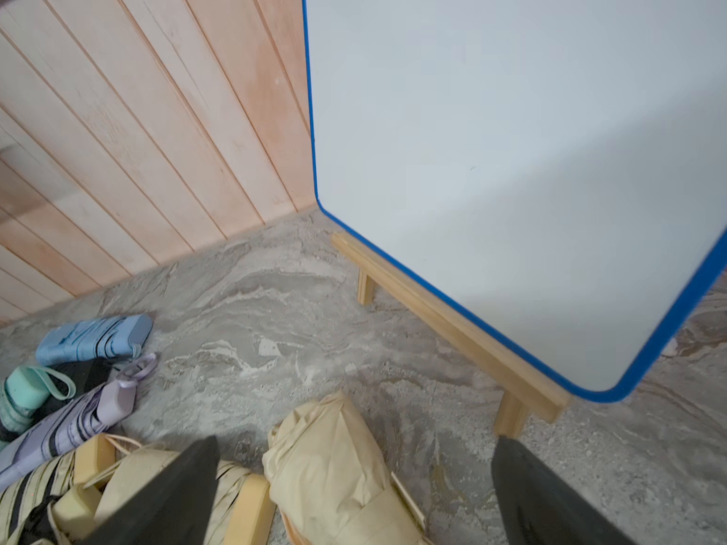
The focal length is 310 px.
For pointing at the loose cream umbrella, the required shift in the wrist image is down.
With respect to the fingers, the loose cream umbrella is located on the left.
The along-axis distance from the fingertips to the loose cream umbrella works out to 77 mm.
